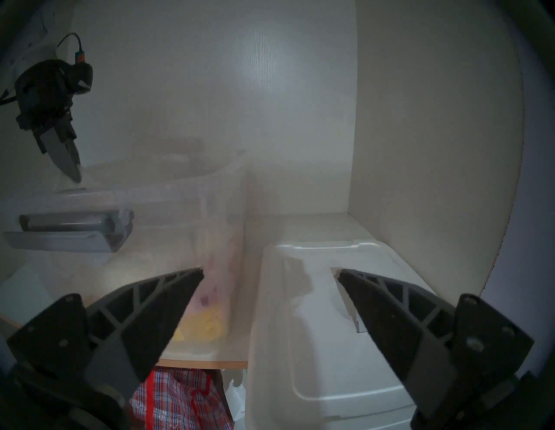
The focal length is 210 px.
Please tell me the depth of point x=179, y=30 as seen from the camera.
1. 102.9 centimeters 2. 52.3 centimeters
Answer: 2. 52.3 centimeters
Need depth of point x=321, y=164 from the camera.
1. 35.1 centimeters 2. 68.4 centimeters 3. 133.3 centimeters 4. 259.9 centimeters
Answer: 2. 68.4 centimeters
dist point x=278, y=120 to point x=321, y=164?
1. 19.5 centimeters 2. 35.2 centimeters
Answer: 1. 19.5 centimeters
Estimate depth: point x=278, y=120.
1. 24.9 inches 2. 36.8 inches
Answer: 1. 24.9 inches
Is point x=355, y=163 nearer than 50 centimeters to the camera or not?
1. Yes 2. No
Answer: 2. No
